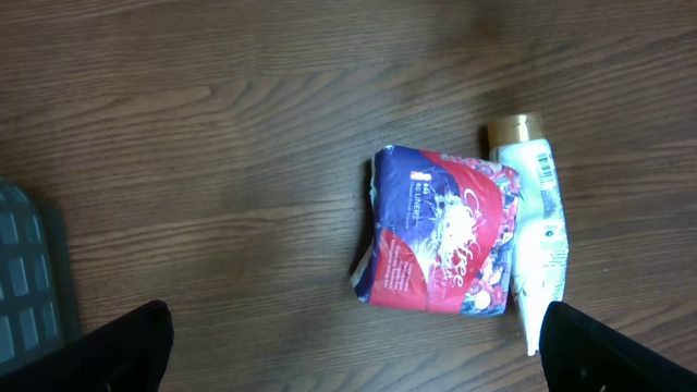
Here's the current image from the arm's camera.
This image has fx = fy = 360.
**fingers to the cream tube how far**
27.2 cm

